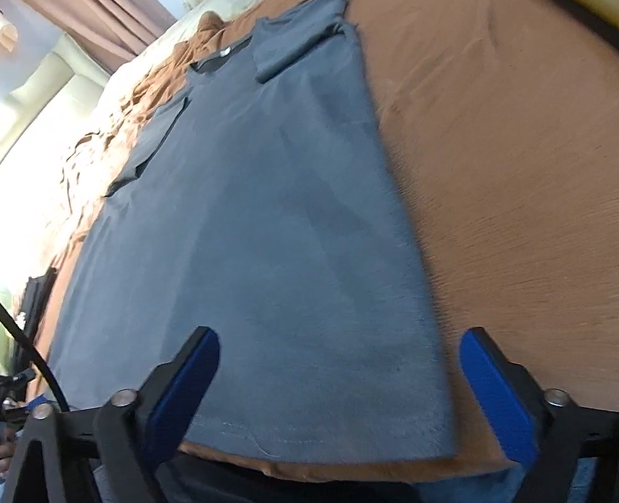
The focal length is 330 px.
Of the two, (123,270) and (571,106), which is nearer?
(571,106)

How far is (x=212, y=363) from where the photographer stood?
0.10 metres

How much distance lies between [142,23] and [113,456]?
2.00 m

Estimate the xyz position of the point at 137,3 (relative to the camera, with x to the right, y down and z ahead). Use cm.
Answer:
(-96.0, -129.0, 124.7)

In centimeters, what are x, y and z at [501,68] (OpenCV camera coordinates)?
(16.4, -16.0, 22.6)

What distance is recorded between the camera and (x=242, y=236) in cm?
28.7

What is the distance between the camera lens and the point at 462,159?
207 millimetres

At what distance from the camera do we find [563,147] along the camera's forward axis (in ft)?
0.54

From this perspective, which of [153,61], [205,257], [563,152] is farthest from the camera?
[153,61]

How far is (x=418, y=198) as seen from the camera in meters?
0.21

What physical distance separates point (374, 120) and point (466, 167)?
102 mm

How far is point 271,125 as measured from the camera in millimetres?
371

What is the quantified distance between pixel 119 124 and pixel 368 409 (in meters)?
1.24

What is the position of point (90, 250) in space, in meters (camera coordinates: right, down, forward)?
(-0.395, 0.000, 0.512)

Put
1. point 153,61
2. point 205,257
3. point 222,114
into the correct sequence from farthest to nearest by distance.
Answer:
point 153,61 → point 222,114 → point 205,257

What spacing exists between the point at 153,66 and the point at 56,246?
30.61 inches

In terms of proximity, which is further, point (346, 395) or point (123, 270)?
point (123, 270)

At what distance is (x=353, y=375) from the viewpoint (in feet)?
0.57

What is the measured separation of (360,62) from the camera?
13.40 inches

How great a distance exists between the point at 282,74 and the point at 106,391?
465mm

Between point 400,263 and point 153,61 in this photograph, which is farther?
point 153,61

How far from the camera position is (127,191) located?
554 mm

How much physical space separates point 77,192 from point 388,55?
3.405ft
